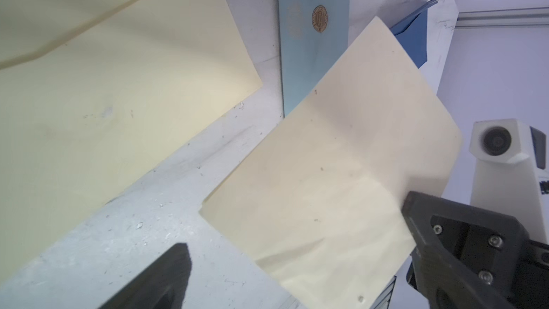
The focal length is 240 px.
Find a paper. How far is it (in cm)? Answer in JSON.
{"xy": [306, 206], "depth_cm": 11.5}
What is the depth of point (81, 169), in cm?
13.9
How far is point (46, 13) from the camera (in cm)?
11.7
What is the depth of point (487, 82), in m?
0.608
